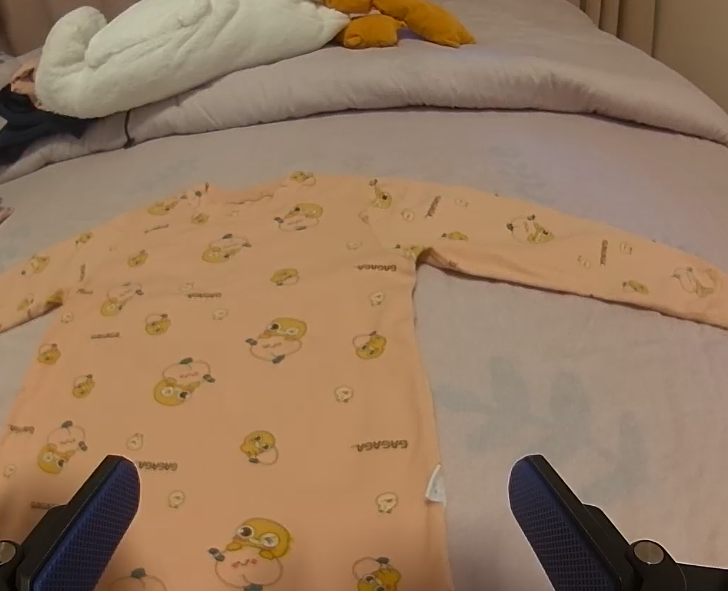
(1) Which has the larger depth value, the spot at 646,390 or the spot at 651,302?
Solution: the spot at 651,302
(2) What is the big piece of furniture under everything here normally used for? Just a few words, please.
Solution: Sleeping and resting
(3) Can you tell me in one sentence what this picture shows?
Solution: A peach-coloured long-sleeved top with a yellow cartoon duck print is spread out on a bed, with a white plush toy behind it and two gripper fingers in the foreground.
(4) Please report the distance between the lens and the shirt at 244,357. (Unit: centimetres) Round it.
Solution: 22 centimetres
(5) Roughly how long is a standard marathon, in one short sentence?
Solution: A marathon is about 42 kilometres long.
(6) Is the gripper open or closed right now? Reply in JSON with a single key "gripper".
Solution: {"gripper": "open"}
